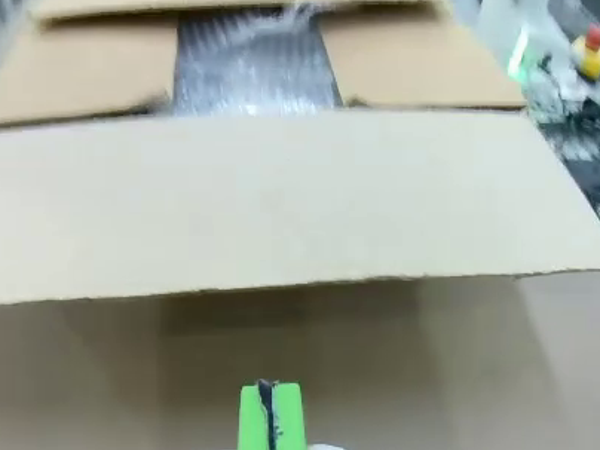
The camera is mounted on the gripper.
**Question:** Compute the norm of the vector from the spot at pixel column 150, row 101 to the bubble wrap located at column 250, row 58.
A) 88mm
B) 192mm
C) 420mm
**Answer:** A) 88mm

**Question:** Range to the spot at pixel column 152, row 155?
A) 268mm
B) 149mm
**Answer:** A) 268mm

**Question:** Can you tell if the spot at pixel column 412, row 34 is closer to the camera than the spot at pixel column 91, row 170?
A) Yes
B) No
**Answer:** B) No

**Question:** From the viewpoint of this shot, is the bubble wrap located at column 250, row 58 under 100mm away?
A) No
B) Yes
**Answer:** A) No

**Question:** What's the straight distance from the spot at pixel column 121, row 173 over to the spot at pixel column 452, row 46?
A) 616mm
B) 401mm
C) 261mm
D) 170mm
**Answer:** C) 261mm

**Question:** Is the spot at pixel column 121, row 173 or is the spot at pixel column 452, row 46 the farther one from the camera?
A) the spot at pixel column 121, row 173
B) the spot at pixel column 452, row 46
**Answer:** B) the spot at pixel column 452, row 46

